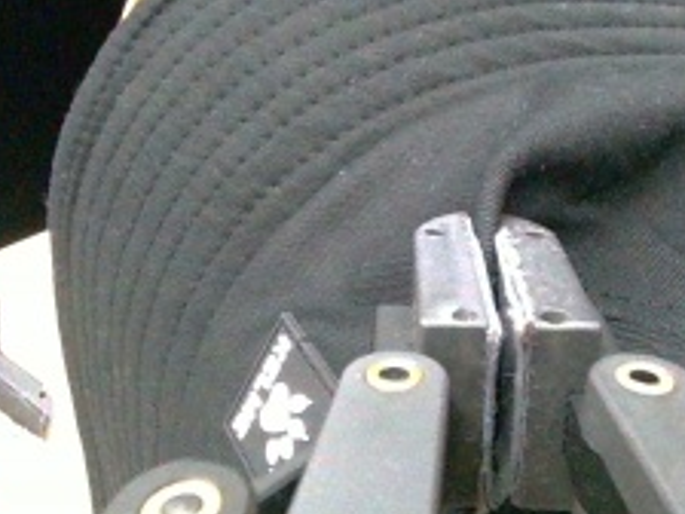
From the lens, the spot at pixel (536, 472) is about 8 cm away.
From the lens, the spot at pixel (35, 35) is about 120 cm away.
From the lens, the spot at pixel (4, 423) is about 44 cm away.
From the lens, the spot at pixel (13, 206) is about 127 cm away.
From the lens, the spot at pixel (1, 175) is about 124 cm away.
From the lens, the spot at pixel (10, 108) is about 122 cm away.
